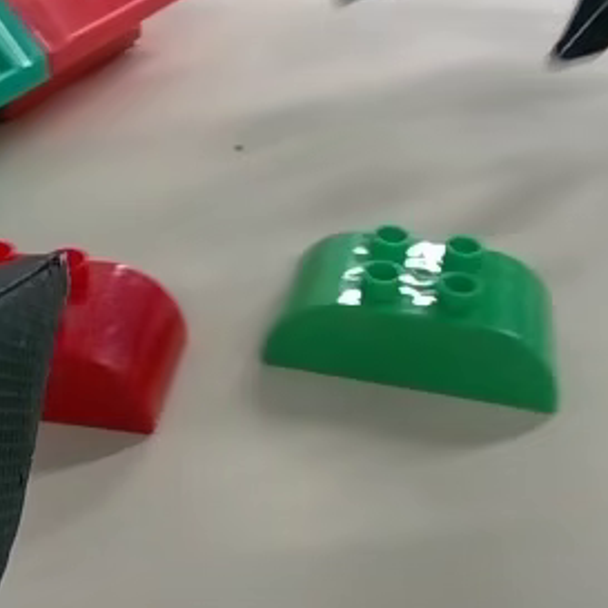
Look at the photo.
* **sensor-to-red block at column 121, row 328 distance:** 175 mm
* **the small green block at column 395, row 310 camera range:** 180 mm
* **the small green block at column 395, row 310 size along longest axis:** 56 mm
